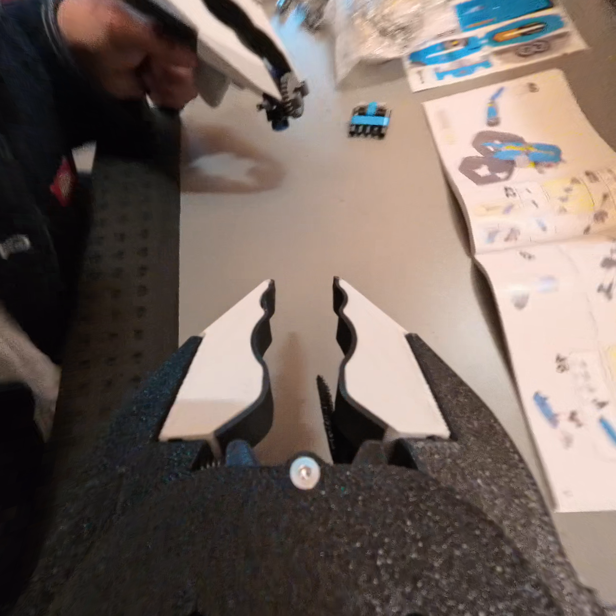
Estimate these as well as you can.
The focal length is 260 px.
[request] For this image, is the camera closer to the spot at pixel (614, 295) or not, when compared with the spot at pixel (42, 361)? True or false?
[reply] true
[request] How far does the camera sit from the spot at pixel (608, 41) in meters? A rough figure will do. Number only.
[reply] 0.26
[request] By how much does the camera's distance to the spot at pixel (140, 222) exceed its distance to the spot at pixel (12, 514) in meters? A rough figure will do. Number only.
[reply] 0.08
